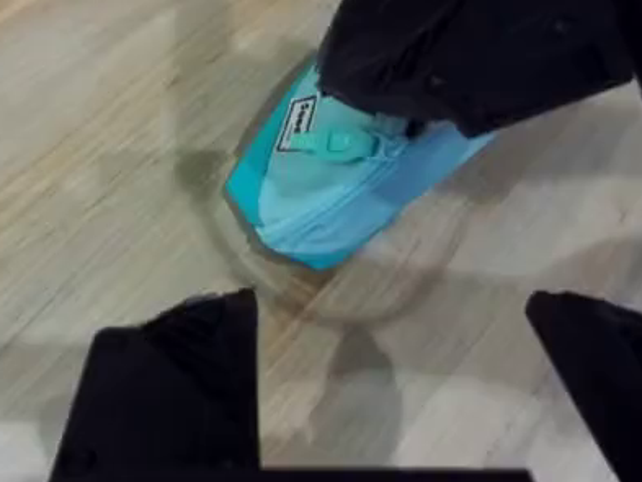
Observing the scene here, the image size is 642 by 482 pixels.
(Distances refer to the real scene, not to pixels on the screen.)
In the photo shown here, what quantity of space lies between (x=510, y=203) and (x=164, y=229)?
0.23 meters

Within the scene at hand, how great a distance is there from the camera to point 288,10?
15.06 inches

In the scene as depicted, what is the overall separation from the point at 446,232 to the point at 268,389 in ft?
0.50

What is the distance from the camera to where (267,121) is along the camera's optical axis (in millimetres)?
330

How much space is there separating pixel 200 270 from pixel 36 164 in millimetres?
101

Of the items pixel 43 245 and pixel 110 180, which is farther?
pixel 110 180

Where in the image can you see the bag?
(330,191)

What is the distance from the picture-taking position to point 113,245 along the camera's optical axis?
0.994ft

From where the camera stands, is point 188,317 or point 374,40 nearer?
point 188,317

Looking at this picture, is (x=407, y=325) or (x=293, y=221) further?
(x=407, y=325)

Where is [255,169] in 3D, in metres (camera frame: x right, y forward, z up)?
(-0.035, 0.316, 0.038)

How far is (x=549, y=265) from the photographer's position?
410 millimetres

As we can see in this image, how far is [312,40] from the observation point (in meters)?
0.38

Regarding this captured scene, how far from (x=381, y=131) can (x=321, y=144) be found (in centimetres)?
2.9

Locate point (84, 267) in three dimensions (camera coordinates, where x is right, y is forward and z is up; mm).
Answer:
(-121, 294, -13)

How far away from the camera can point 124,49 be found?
334mm

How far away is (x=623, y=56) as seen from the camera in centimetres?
17.3

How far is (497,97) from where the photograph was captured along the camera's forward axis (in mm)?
184
